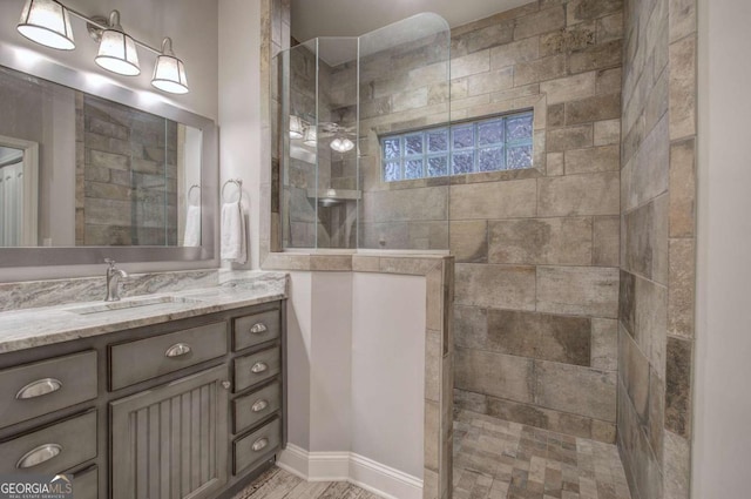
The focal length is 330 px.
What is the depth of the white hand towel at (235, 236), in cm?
210.7
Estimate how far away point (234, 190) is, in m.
2.20
